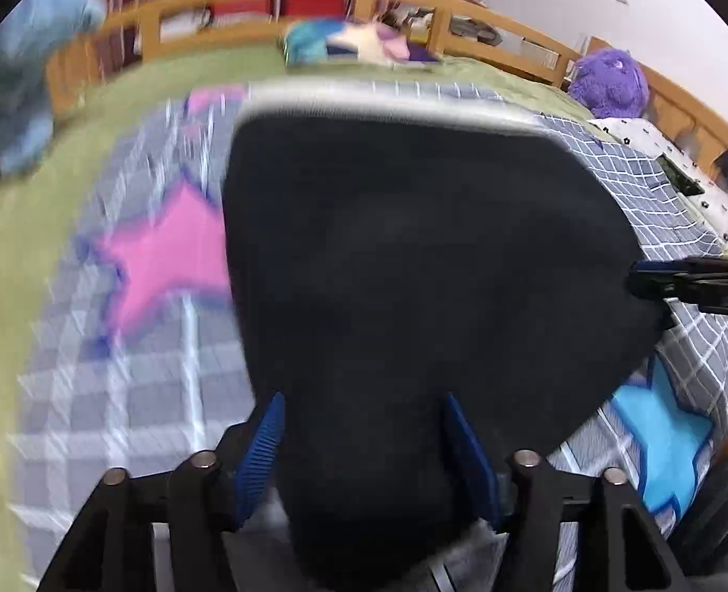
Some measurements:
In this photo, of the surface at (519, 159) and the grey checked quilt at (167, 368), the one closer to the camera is the grey checked quilt at (167, 368).
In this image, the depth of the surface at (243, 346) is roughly 15 centimeters.
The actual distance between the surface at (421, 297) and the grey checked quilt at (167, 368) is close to 13 centimeters.
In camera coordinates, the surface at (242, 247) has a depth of 17 centimeters.
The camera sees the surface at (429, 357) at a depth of 14 centimeters.
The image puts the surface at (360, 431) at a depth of 12 centimeters.
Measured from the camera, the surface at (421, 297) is 15 centimeters away.
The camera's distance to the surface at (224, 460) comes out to 7 centimeters.
